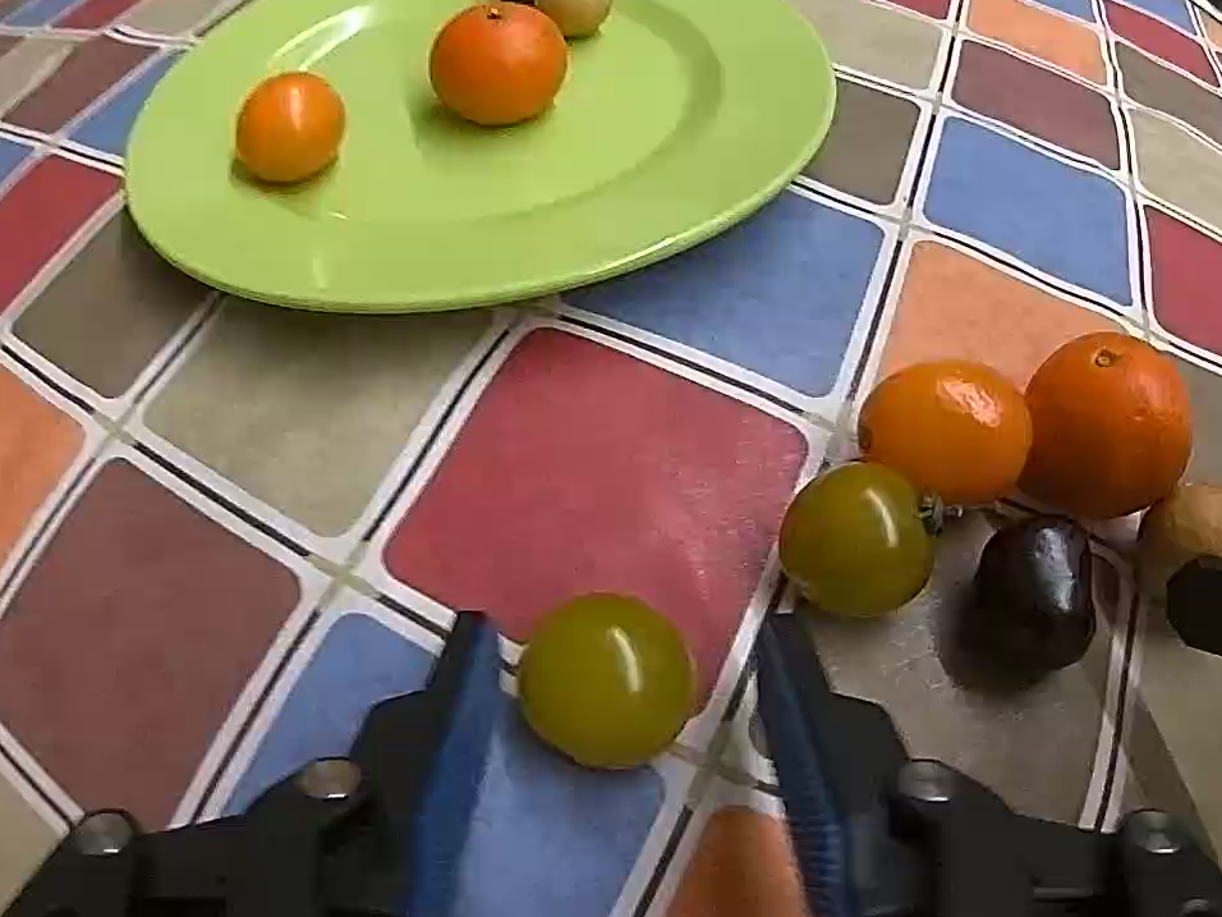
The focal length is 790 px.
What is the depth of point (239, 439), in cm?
16.0
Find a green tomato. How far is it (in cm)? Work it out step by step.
Pixel: (603, 675)
Edges: (536, 631), (678, 731)
Size in pixels = sqrt((678 - 536)**2 + (731 - 631)**2) = 174 px
True size ~ 2.7 cm
Distance = focal length * true size / size in pixels = 790 * 2.7 / 174 = 12.3 cm
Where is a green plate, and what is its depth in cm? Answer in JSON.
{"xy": [696, 105], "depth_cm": 21.9}
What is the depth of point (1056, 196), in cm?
21.7
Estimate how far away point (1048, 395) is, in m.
0.142
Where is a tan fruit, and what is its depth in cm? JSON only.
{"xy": [1199, 521], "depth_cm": 12.4}
